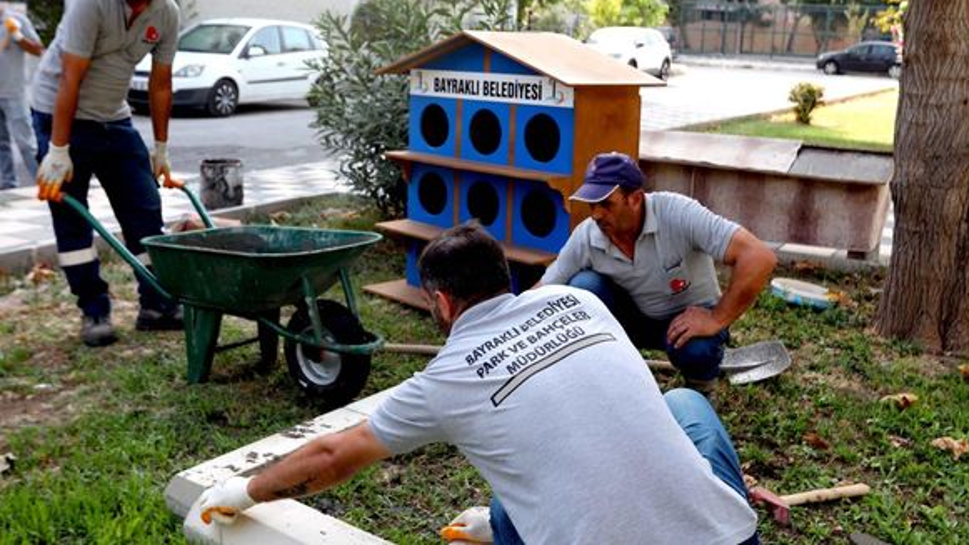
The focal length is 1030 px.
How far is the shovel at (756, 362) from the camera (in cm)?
477.3
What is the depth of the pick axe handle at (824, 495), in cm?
356.8
